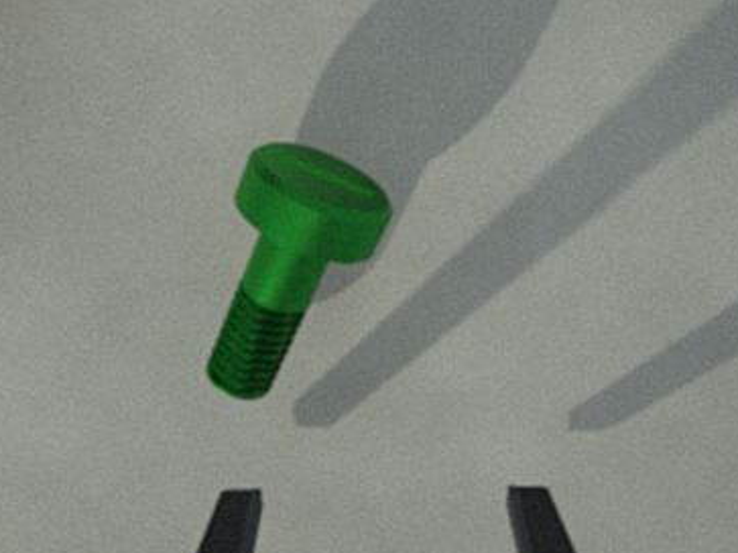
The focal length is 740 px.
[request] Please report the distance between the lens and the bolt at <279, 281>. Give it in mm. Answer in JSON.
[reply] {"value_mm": 110}
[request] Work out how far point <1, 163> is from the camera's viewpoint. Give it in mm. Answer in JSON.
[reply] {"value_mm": 121}
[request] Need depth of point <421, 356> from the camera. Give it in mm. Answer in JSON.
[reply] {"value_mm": 136}
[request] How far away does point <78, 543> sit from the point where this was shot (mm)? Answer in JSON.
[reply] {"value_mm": 160}
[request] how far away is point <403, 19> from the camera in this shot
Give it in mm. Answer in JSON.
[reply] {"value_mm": 109}
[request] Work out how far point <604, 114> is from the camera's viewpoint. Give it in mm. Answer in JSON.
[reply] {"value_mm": 114}
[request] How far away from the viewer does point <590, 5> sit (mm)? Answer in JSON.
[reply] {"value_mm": 107}
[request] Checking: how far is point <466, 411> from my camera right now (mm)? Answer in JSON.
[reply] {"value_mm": 141}
